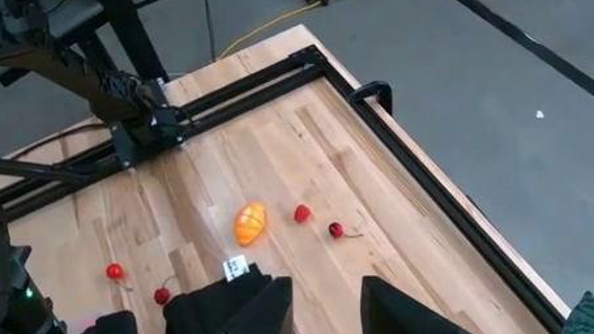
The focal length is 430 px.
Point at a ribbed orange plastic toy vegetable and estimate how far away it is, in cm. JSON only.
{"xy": [250, 222], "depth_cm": 65.8}
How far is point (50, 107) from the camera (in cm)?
217.3
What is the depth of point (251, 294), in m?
0.610
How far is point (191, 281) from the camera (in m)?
0.646
